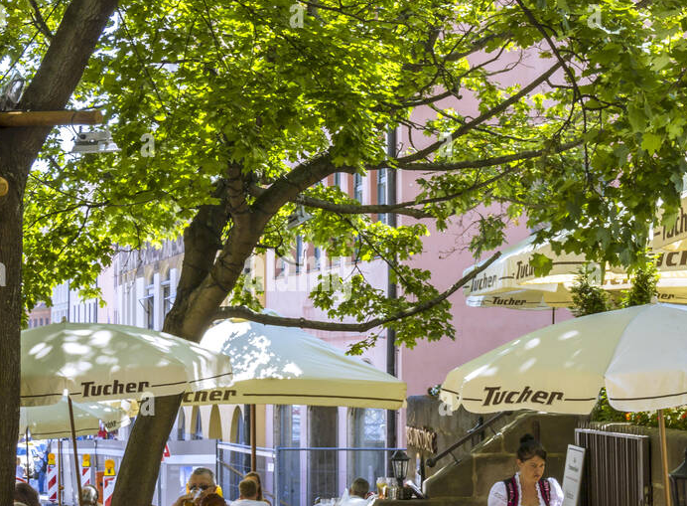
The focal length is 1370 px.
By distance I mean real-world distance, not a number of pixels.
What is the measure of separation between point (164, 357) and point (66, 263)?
24.2 ft

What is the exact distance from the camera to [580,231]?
26.1ft

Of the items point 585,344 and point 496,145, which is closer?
point 585,344

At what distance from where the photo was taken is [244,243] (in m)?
14.6

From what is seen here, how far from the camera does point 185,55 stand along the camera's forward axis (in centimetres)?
1295

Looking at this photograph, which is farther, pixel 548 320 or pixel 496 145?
pixel 548 320

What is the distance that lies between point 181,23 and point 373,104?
83.7 inches

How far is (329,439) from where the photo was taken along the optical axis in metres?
32.1

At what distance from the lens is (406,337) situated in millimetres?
18177

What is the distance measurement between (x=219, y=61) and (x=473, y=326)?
1541cm

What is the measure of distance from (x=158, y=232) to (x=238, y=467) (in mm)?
17666

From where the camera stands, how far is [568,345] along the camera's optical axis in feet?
29.6

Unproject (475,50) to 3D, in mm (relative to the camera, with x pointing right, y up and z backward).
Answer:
(1431, 2203, -15085)

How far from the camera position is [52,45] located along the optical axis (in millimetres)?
8747

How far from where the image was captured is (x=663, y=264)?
434 inches

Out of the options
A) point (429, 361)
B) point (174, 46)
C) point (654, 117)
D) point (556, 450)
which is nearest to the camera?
point (654, 117)

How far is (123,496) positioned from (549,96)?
7045 mm

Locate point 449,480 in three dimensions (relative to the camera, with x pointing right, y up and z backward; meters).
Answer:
(1.27, -2.73, -16.34)

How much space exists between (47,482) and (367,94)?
26.1 metres

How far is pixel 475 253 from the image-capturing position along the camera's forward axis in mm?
19960

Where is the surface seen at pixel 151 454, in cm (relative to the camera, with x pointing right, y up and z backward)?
(-212, -222, -1491)

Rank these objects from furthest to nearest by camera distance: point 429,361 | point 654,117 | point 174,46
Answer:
1. point 429,361
2. point 174,46
3. point 654,117

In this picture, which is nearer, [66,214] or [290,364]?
[290,364]
